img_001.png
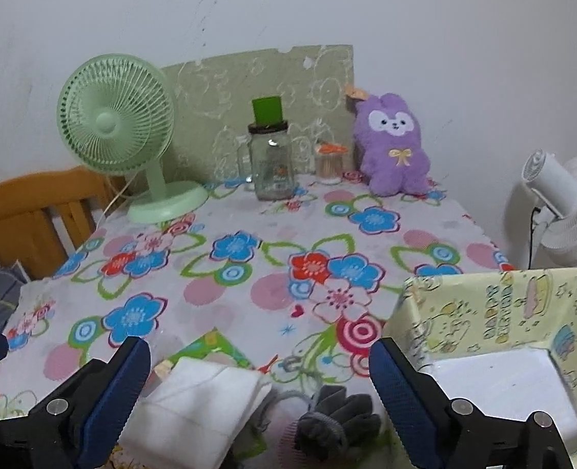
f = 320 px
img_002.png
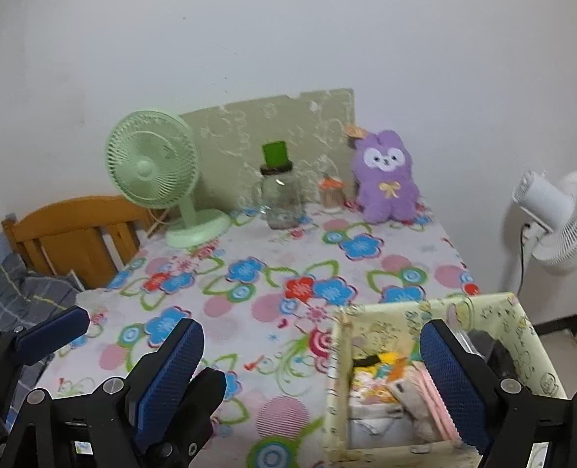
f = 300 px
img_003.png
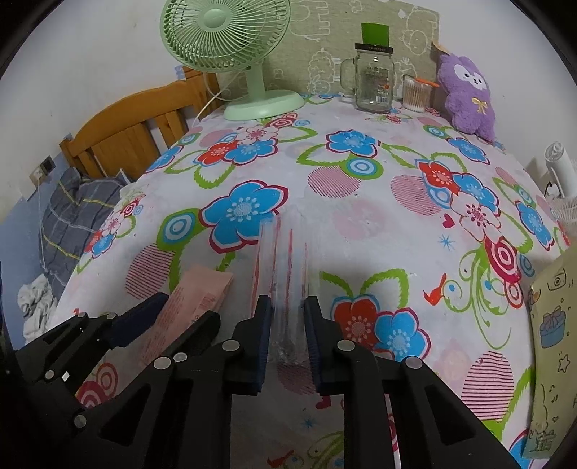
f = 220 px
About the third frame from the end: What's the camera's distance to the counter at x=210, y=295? 358 mm.
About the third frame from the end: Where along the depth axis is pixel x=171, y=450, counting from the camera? 131 mm.
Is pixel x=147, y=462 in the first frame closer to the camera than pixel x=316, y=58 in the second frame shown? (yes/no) Yes.
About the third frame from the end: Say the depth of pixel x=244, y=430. 210 mm.
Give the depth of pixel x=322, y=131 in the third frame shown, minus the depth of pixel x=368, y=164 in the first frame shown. -271 mm.
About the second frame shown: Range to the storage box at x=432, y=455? 142 mm.
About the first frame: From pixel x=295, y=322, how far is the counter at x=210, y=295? 111 mm.
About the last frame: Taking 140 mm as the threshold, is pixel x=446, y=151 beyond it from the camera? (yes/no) Yes.
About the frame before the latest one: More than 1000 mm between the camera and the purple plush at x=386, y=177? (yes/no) No.
